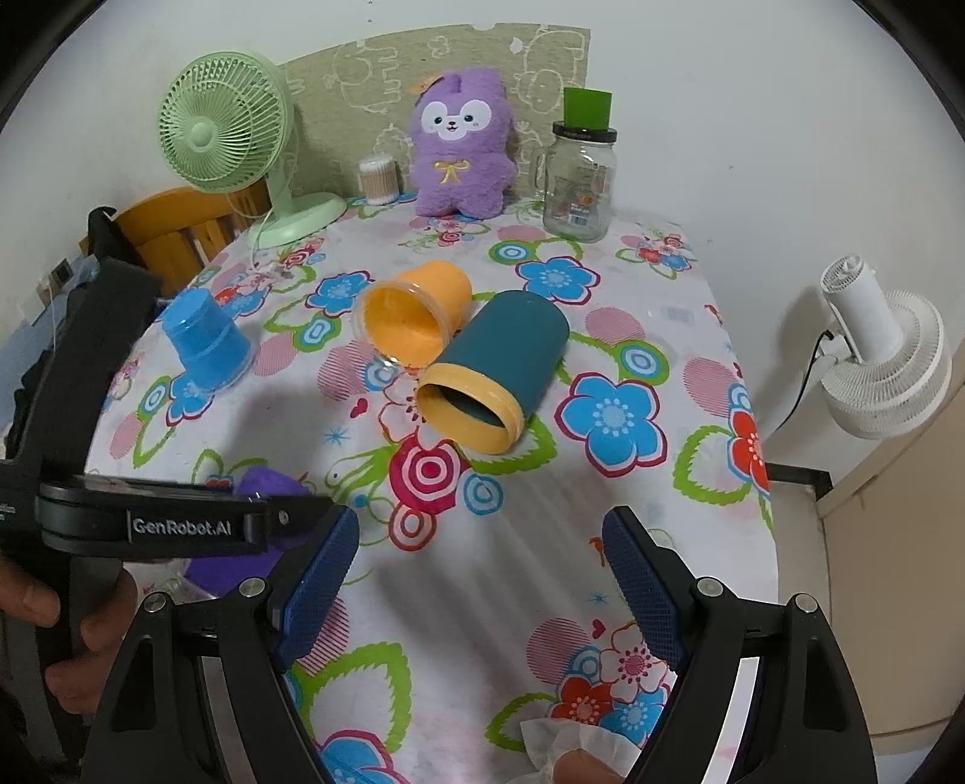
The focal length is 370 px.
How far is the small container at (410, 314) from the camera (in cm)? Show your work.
Real size ~ 8.8 cm
Opposite edges: (376, 350), (452, 264)
Apparent size = sqrt((452 - 376)**2 + (350 - 264)**2) = 115 px
Depth = focal length * real size / apparent size = 370 * 8.8 / 115 = 28.3 cm
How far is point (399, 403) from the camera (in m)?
0.258
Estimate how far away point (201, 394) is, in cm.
27.5
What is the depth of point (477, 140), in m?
0.367
